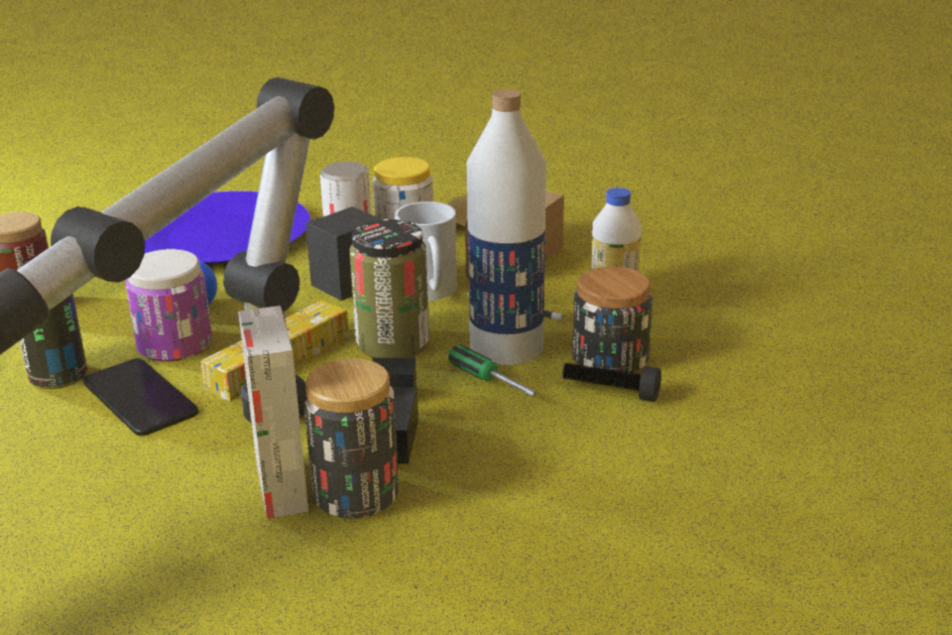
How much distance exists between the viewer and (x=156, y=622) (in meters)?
0.994

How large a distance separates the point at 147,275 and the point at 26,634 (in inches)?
18.77

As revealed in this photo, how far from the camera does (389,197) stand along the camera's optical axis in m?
1.632

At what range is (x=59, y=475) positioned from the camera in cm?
118.6

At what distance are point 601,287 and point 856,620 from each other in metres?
0.475

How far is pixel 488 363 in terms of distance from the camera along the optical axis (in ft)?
4.350

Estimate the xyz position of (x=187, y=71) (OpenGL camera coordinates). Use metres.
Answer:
(-0.606, 0.516, -2.474)

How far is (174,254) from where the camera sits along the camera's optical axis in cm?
139.3

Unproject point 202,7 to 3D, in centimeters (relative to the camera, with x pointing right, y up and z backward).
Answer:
(-69.6, 78.9, -299.5)

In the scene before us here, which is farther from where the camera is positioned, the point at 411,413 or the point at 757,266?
the point at 757,266

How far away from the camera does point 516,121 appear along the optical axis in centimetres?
126.6

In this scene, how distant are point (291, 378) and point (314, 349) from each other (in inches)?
13.23

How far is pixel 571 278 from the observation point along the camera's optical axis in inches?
61.90

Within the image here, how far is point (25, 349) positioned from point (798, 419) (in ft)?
2.804

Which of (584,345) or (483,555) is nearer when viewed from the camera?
(483,555)

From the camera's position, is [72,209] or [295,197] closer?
[72,209]

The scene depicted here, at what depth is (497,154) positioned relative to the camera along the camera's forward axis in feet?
4.147
